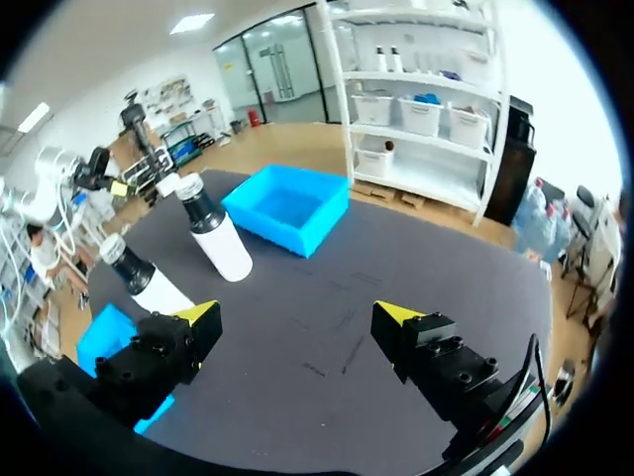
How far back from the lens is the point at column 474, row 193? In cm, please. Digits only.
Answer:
121.0
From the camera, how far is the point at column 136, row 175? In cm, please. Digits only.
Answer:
248.4
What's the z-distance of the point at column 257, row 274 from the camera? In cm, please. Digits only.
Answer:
36.6
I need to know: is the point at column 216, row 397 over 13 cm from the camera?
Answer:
yes
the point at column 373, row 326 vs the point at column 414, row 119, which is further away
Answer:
point at column 414, row 119
